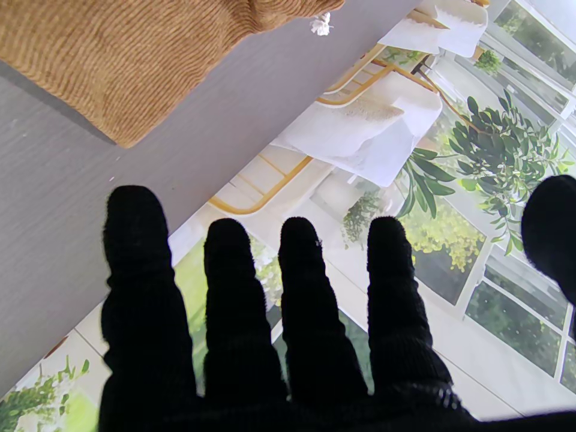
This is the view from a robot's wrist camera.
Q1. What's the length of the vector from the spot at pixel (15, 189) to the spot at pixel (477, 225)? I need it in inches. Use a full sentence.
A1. The straight-line distance between the spot at pixel (15, 189) and the spot at pixel (477, 225) is 26.4 in.

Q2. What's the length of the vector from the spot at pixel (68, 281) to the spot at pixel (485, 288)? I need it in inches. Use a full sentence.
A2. The straight-line distance between the spot at pixel (68, 281) and the spot at pixel (485, 288) is 24.3 in.

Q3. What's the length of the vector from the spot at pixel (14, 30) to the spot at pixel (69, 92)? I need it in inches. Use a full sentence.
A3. The straight-line distance between the spot at pixel (14, 30) and the spot at pixel (69, 92) is 1.5 in.

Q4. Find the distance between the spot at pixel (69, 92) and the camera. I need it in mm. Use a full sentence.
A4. The distance between the lens and the spot at pixel (69, 92) is 166 mm.

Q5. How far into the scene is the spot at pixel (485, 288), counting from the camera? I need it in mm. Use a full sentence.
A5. The z-distance from the camera to the spot at pixel (485, 288) is 568 mm.

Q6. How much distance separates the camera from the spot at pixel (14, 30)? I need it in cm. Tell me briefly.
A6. The depth of the spot at pixel (14, 30) is 12.8 cm.

